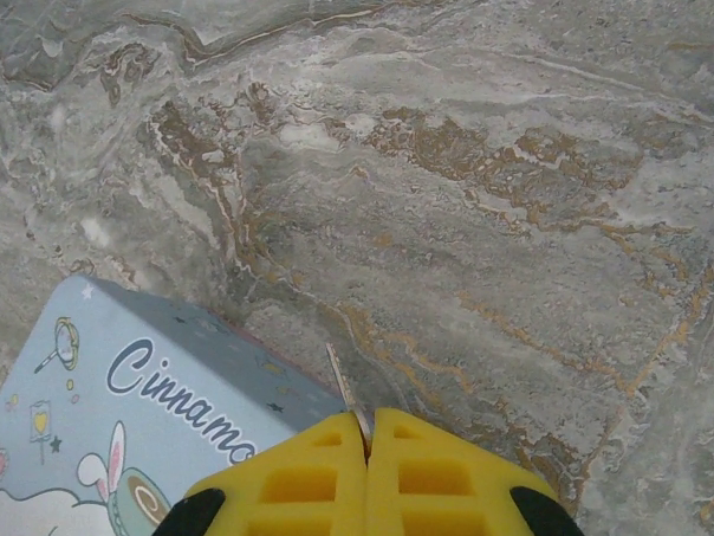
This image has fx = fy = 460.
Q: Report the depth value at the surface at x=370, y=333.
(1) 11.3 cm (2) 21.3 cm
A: (2) 21.3 cm
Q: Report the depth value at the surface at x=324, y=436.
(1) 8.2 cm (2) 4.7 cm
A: (1) 8.2 cm
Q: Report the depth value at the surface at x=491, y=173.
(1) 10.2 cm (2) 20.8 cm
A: (2) 20.8 cm
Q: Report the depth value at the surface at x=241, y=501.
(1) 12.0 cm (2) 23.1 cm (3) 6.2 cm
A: (3) 6.2 cm
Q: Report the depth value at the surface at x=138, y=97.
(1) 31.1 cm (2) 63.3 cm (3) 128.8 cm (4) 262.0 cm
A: (1) 31.1 cm
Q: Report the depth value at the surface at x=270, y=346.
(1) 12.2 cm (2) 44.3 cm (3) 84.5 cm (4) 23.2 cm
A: (4) 23.2 cm
